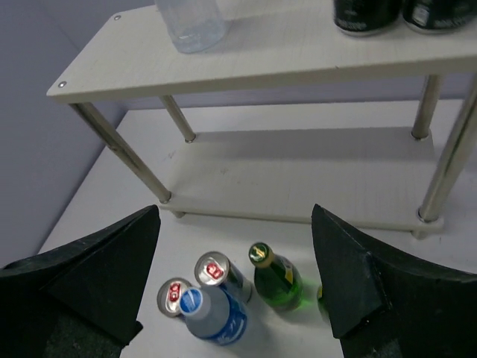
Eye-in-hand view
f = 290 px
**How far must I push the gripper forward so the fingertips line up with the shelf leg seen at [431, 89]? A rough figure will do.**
about 29 centimeters

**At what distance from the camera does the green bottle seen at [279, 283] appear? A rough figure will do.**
about 38 centimeters

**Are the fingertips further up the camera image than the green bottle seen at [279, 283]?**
yes

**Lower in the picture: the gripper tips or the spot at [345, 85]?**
the gripper tips

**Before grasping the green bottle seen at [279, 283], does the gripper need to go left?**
no

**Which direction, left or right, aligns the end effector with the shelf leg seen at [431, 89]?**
right

